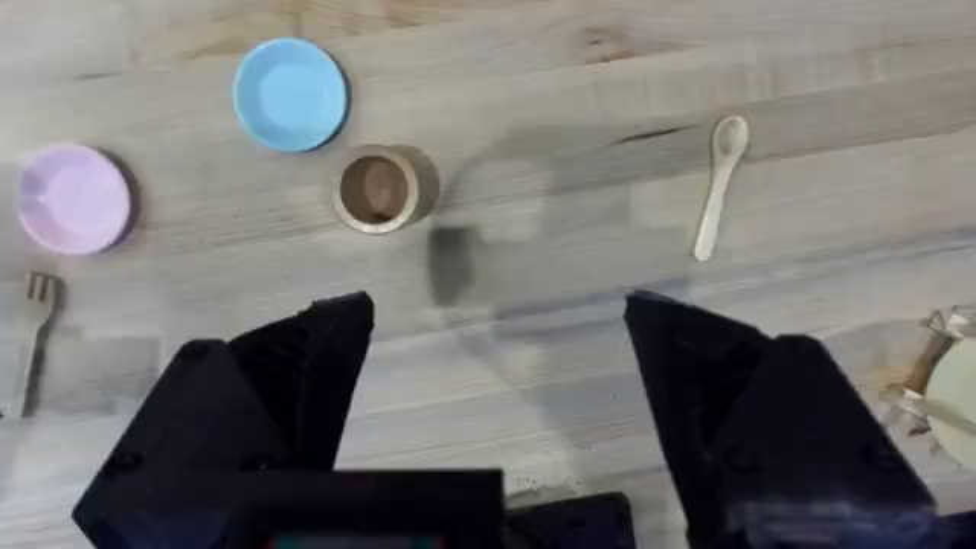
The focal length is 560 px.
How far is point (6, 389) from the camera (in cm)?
42.3
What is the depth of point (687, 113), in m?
0.419
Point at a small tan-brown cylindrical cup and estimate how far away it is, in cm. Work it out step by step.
Location: (388, 182)
Opposite edges: (333, 189), (438, 189)
Apparent size = 438 - 333 = 105 px
True size ≈ 7.5 cm
Distance = focal length · true size / apparent size = 560 · 7.5 / 105 = 40.0 cm
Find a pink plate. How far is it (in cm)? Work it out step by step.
Location: (72, 189)
Opposite edges: (17, 199), (130, 199)
Apparent size = 130 - 17 = 113 px
True size ≈ 7.9 cm
Distance = focal length · true size / apparent size = 560 · 7.9 / 113 = 39.2 cm
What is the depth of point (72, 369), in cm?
42.3
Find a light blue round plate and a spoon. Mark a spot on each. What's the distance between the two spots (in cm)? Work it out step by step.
Light blue round plate: pixel (290, 81), depth ≈ 40.1 cm
Spoon: pixel (729, 134), depth ≈ 41.8 cm
Gap across the image ≈ 32.5 cm
Depth gap = 41.8 - 40.1 = 1.7 cm
Straight-line distance = √(gap across the image² + depth gap²) = √(32.5² + 1.7²) = 32.5 cm
